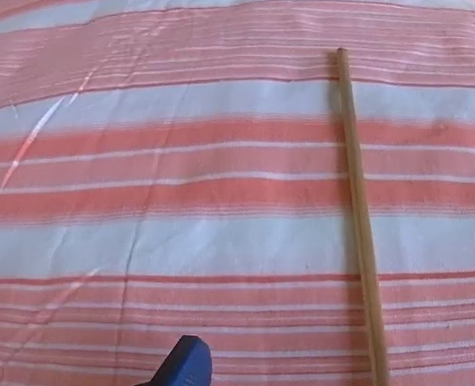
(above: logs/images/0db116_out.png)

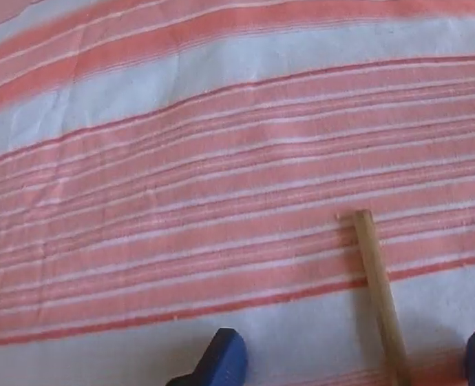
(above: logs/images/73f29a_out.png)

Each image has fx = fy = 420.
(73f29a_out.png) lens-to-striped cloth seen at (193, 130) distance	15.6 centimeters
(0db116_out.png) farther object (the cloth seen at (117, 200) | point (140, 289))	The cloth seen at (117, 200)
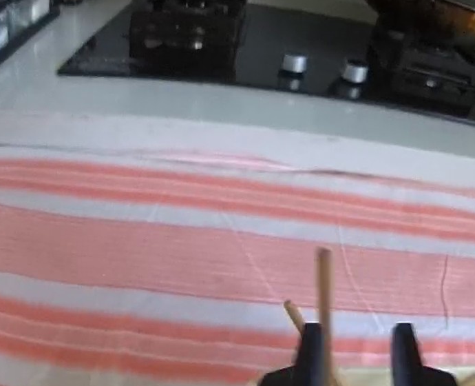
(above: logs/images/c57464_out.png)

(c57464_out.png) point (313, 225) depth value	43.6 centimeters
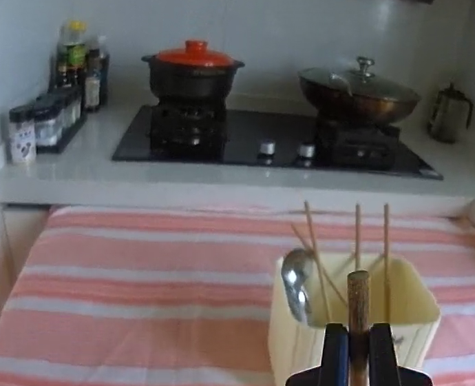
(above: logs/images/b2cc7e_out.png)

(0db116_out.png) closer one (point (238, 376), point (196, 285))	Point (238, 376)
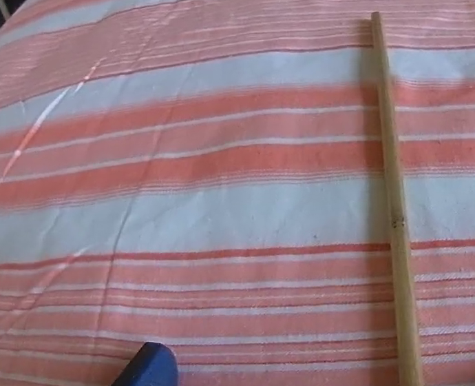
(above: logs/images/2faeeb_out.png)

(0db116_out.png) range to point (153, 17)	26.5 centimeters
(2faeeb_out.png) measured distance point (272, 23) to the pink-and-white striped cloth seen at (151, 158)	10.3 centimeters
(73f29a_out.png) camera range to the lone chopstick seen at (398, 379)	10.6 centimeters
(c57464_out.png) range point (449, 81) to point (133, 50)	52.1 centimeters
